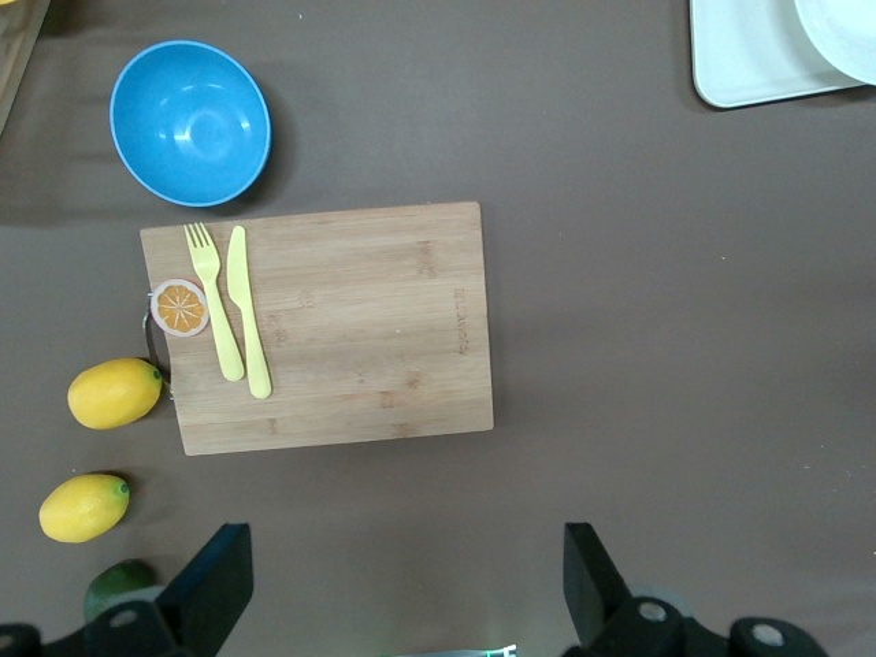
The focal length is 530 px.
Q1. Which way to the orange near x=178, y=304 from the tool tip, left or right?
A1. Left.

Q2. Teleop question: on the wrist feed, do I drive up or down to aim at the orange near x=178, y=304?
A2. Up.

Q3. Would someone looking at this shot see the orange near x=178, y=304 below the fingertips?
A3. Nope.

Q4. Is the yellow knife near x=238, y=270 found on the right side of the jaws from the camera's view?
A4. Nope.

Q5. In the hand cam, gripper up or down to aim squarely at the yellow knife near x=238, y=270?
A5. Up.

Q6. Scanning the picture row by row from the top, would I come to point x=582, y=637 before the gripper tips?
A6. Nope.

